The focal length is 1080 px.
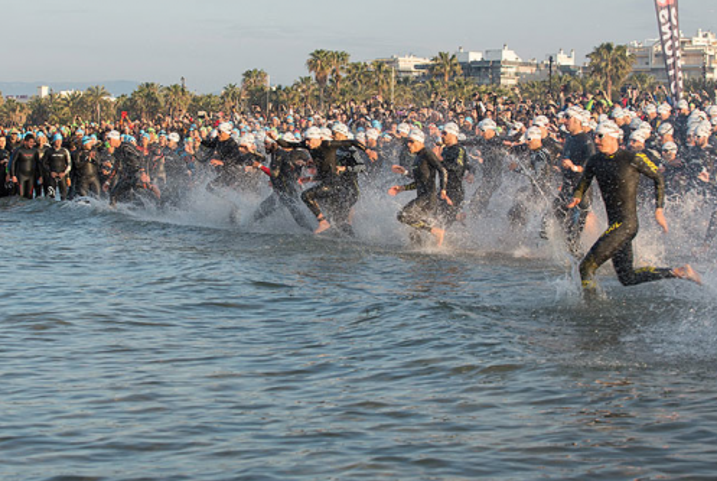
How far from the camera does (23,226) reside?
21309 mm

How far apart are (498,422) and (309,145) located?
10.3m

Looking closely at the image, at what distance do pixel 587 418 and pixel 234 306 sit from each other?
5394mm

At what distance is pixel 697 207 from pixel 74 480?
1181 centimetres

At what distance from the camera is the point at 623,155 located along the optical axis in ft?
33.4

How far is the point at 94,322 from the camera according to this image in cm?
1022

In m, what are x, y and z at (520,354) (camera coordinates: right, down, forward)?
(1.25, 0.88, 8.42)

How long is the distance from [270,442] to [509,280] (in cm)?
675

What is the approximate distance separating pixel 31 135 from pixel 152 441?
22.7m

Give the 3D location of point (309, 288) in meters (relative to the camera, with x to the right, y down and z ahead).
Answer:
(-0.57, 0.55, 12.51)

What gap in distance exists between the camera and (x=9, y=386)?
24.9ft

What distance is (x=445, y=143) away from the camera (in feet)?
51.9

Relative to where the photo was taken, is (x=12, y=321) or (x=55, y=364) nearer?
(x=55, y=364)

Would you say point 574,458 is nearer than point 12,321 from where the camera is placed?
Yes

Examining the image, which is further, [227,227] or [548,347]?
[227,227]

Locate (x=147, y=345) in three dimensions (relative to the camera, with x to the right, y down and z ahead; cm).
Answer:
(-179, 89, 916)

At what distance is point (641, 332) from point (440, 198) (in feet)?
20.9

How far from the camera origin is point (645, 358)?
8.18m

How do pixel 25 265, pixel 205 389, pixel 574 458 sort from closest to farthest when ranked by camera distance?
pixel 574 458, pixel 205 389, pixel 25 265

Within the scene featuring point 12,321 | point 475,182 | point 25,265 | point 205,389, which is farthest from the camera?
point 475,182

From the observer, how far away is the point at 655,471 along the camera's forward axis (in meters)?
5.65

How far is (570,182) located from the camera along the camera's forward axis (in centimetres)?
1333

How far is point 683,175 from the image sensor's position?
1483 centimetres
